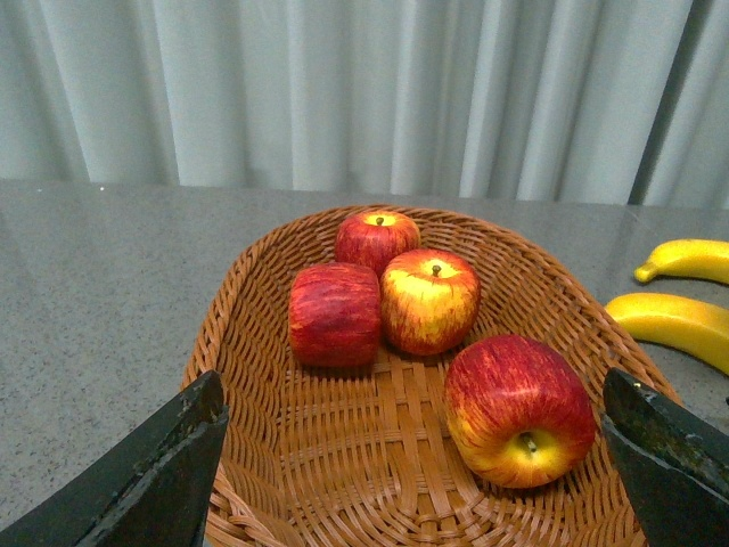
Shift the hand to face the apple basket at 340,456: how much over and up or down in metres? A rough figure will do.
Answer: 0.02 m left; 0.14 m down.
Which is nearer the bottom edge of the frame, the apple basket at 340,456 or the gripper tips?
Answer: The apple basket at 340,456.
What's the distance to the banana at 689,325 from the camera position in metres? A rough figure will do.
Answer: 0.34 m.
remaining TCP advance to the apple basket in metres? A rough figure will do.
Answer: 0.09 m.
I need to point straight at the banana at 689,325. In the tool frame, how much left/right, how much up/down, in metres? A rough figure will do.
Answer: 0.24 m right; 0.13 m down.
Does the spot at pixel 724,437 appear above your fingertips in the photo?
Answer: No.
